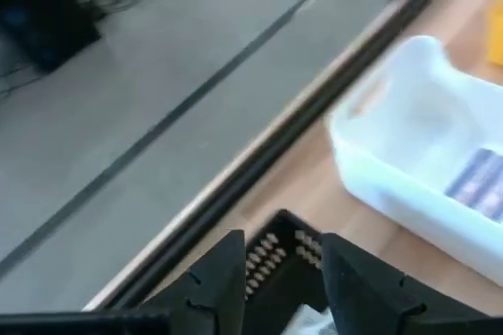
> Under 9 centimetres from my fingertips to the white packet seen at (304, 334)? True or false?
False
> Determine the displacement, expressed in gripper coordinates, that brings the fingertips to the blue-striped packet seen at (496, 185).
19.3 centimetres to the right, then 3.9 centimetres down, then 16.9 centimetres forward
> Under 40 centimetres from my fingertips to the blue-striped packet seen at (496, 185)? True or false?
True
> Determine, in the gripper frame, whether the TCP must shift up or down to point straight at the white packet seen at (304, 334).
Down
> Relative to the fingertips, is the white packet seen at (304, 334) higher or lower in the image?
Lower
